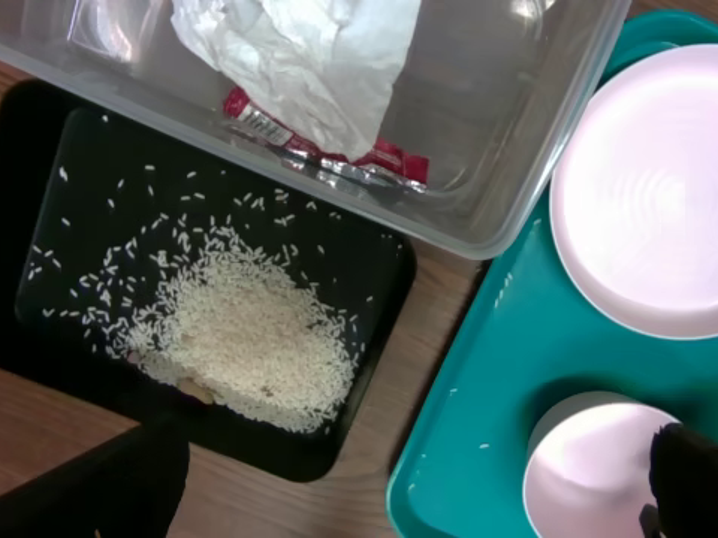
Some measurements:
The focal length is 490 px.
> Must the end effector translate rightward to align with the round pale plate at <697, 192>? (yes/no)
yes
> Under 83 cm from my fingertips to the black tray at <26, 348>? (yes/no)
yes
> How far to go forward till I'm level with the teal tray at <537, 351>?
21.7 cm or so.
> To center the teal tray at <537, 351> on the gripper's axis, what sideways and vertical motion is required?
The in-plane displacement from the gripper axis to the teal tray at <537, 351> amounts to 8.3 cm right and 13.3 cm down.
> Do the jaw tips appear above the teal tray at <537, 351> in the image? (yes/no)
No.
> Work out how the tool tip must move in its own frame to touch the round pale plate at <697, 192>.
Go 18.5 cm right, 2.3 cm down and 24.4 cm forward.
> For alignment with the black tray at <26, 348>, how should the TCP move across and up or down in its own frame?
Aligning the claw with the black tray at <26, 348> in the gripper's frame takes 28.3 cm left and 12.9 cm down.
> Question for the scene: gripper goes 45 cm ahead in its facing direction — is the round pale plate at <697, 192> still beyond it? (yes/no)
no
